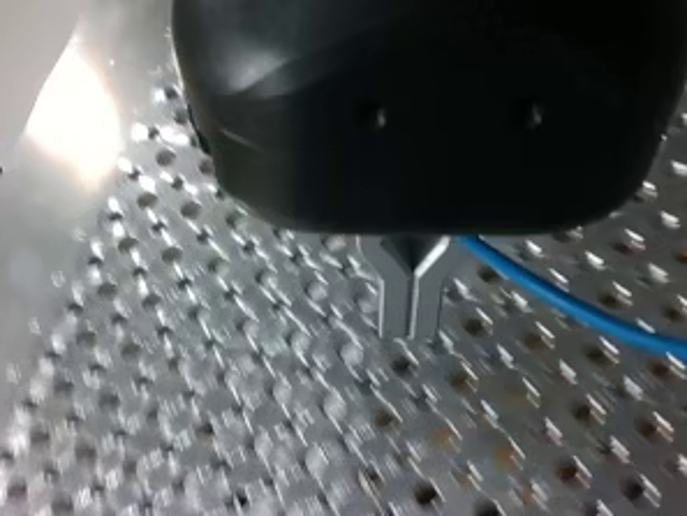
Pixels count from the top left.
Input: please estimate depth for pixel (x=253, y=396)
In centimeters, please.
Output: 24.3
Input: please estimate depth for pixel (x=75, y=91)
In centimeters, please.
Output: 31.7
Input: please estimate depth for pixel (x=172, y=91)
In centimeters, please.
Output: 30.5
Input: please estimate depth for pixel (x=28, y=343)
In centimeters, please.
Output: 27.1
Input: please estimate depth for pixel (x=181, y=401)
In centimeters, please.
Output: 24.7
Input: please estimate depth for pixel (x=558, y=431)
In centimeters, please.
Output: 22.0
